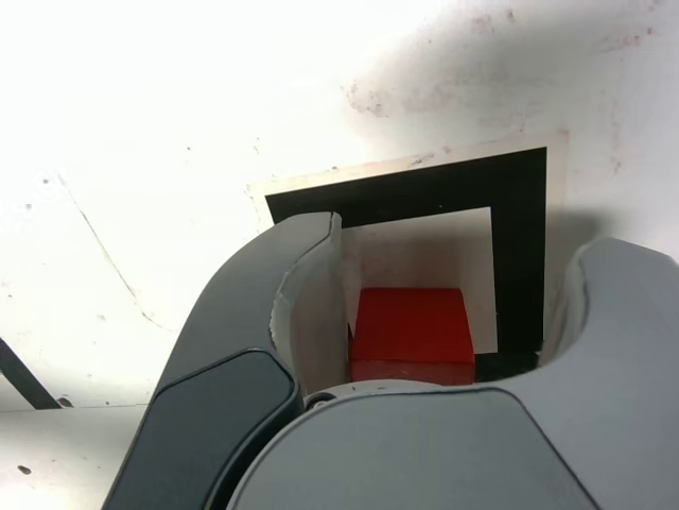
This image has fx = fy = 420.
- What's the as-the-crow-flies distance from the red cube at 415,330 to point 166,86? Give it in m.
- Close to 0.118 m.
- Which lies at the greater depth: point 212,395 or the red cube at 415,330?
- The red cube at 415,330, by depth.
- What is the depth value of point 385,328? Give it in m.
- Looks like 0.148 m.
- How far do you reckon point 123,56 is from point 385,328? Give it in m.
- The distance is about 0.126 m.
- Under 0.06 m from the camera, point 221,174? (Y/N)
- N
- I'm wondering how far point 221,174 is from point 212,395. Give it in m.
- Just about 0.101 m.
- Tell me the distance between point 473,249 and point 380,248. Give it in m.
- About 0.035 m.
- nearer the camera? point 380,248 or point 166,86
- I'd say point 166,86.
